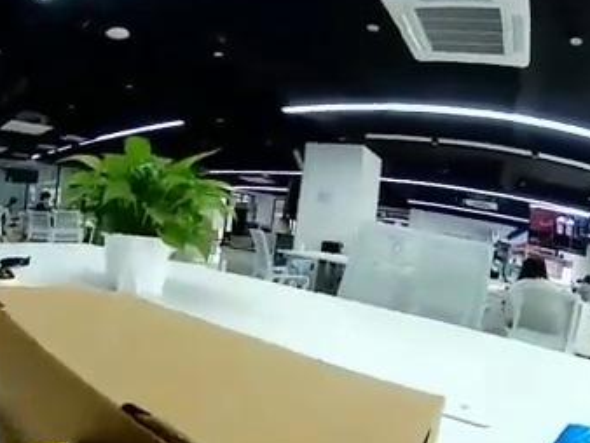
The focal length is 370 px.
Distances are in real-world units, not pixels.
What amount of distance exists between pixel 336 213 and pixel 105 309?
5350 mm

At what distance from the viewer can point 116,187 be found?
0.651 meters

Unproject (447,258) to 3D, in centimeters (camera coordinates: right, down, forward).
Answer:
(45.6, 9.4, 102.6)

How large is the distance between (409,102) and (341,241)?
244.1 centimetres

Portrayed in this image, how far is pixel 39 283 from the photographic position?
0.656m

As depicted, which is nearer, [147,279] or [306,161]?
[147,279]

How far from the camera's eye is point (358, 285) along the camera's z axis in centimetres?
110.6

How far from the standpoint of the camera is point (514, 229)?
16.477ft

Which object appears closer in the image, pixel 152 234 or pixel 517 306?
pixel 152 234

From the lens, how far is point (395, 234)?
3.677ft

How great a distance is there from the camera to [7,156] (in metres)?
4.445

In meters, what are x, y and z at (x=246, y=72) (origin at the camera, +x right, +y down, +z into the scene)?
(-0.434, -1.554, 3.562)

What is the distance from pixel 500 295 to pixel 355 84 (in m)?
2.351

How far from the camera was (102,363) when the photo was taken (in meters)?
0.122

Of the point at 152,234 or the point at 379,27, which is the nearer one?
the point at 152,234

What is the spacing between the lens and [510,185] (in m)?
5.073

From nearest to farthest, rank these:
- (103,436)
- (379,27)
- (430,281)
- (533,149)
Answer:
1. (103,436)
2. (430,281)
3. (379,27)
4. (533,149)

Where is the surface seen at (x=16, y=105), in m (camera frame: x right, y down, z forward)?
(-3.554, -1.776, 3.717)

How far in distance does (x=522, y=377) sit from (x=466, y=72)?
2998 millimetres

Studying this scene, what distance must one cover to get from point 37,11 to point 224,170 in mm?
3684

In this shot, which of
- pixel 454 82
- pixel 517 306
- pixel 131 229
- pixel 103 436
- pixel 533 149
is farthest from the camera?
pixel 533 149

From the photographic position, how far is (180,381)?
0.123 metres

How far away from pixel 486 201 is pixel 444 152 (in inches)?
41.59
